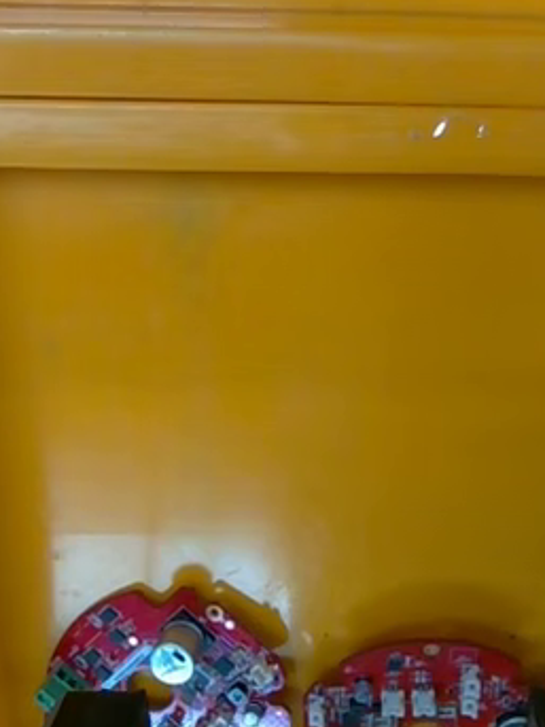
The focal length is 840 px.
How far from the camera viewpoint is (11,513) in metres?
0.301

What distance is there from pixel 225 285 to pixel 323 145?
0.087 m

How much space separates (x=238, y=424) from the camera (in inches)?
11.09

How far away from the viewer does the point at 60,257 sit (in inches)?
10.37

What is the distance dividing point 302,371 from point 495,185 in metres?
0.085

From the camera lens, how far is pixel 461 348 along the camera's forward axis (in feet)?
0.873

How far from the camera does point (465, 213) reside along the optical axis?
0.817 ft

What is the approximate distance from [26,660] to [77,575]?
0.147ft

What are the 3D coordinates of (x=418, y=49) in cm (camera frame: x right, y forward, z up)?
(3.2, 17.5, 6.8)

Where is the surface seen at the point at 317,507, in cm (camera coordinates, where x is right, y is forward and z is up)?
(1.6, 29.1, -5.0)

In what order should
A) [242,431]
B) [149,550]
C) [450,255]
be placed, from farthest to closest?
[149,550]
[242,431]
[450,255]

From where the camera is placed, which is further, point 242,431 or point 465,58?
point 242,431

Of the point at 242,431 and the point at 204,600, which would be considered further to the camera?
the point at 204,600

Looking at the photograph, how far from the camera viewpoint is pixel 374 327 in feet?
0.870

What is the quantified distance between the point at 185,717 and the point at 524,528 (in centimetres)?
14.3

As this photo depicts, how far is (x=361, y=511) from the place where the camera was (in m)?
0.291

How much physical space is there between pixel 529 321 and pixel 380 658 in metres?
0.131

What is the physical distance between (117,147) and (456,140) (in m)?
0.076

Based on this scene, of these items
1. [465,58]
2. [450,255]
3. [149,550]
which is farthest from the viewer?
[149,550]

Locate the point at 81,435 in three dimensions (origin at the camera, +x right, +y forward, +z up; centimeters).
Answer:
(-6.3, 28.7, -2.4)

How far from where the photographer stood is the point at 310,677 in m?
0.319

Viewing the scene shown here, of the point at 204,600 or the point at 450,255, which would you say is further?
the point at 204,600

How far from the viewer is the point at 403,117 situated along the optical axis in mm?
180
